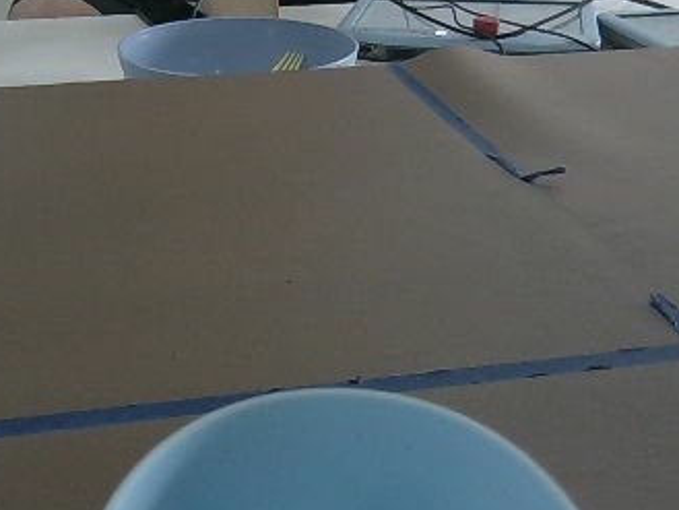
the camera and the spot at pixel (135, 300) more than 30 centimetres apart?
a) Yes
b) No
Answer: a) Yes
Nearer to camera: the spot at pixel (531, 372), or the spot at pixel (523, 23)?
a) the spot at pixel (531, 372)
b) the spot at pixel (523, 23)
Answer: a) the spot at pixel (531, 372)
Work out how far the spot at pixel (44, 17) is from the camera's viewpoint.
a) 67.0 centimetres
b) 252.2 centimetres
c) 34.5 centimetres
d) 130.0 centimetres
Answer: d) 130.0 centimetres
At what distance from the camera does the spot at pixel (556, 195) appear?
a) 49.9 centimetres
b) 98.3 centimetres
Answer: a) 49.9 centimetres
The spot at pixel (27, 413) — depth?
a) 31.8 centimetres
b) 15.8 centimetres
c) 64.0 centimetres
Answer: a) 31.8 centimetres
